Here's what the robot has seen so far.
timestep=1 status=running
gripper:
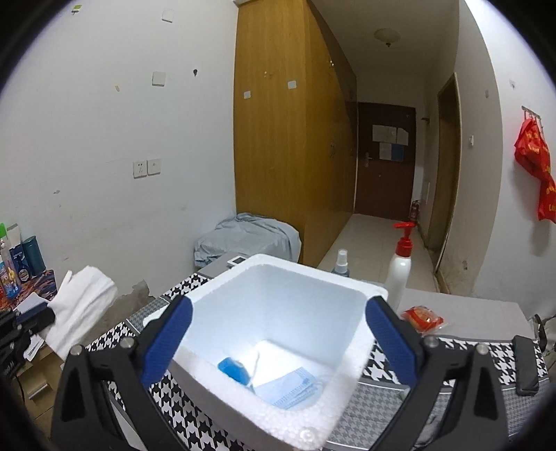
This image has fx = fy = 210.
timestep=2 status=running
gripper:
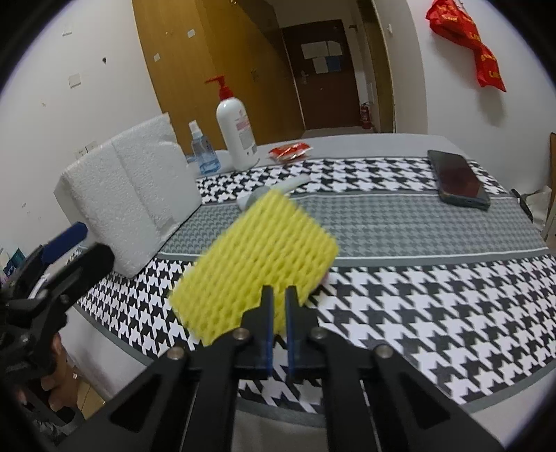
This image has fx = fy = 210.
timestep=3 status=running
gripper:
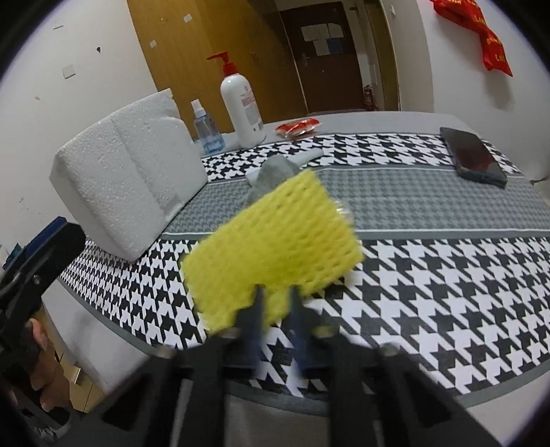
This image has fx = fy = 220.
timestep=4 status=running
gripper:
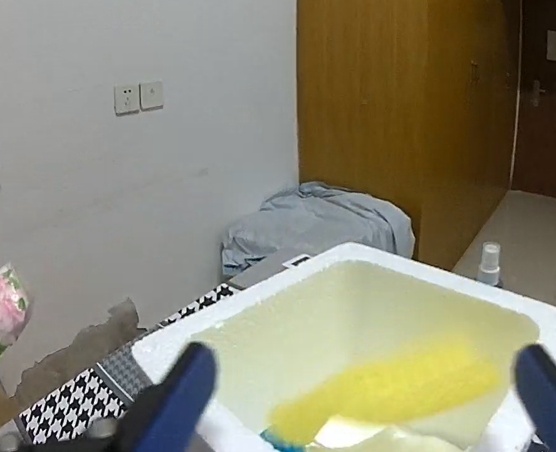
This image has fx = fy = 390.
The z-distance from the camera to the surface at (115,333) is 1176 mm.
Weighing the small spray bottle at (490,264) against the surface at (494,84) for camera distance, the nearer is the small spray bottle at (490,264).
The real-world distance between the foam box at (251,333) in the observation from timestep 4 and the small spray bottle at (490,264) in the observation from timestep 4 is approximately 248 mm.
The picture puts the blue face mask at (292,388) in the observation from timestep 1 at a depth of 227 mm.
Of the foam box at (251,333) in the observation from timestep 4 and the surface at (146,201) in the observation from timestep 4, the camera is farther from the surface at (146,201) in the observation from timestep 4.
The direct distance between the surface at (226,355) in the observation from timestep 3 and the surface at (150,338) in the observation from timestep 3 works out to 116 mm.
